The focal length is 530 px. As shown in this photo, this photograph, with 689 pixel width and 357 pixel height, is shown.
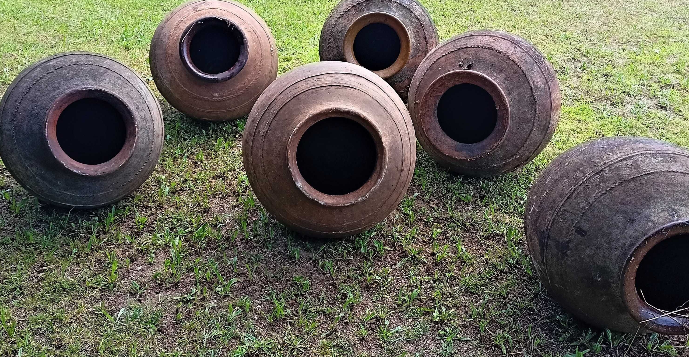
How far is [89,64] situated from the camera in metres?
3.66

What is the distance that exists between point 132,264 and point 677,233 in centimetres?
309

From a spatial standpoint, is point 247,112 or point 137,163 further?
point 247,112

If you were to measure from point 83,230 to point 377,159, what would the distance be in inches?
82.5

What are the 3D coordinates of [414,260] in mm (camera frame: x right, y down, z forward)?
(460, 538, 3505)

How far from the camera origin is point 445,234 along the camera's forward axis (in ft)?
12.2

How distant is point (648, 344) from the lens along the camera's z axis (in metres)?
2.81

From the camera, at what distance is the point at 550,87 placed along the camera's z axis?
3.73 meters

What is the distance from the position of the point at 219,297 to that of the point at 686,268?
252cm

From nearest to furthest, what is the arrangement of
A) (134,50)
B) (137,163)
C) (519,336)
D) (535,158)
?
(519,336) < (137,163) < (535,158) < (134,50)

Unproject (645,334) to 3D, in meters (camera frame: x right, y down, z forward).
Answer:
(1.65, 0.86, 2.86)

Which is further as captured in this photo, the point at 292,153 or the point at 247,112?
the point at 247,112

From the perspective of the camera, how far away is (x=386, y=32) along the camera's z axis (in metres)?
4.92

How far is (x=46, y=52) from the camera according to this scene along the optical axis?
628 cm

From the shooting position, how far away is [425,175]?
167 inches

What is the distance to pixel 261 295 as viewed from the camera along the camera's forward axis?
10.7ft

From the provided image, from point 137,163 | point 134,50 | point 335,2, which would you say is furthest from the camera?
point 335,2

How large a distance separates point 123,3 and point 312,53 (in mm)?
3422

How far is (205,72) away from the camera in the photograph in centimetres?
462

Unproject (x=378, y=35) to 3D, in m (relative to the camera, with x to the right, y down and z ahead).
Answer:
(0.32, -1.33, 4.93)

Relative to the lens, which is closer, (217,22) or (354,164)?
(354,164)

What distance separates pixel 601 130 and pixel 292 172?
3.20 metres

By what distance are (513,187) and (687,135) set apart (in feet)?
6.45
